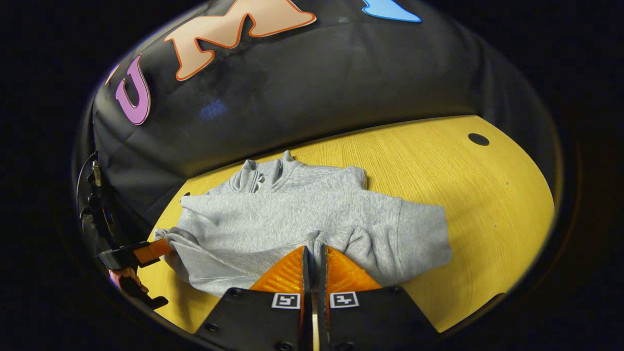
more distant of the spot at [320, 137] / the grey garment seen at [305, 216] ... the spot at [320, 137]
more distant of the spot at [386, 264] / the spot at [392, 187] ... the spot at [392, 187]
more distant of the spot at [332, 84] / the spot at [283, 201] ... the spot at [332, 84]
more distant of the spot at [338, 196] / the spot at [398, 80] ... the spot at [398, 80]
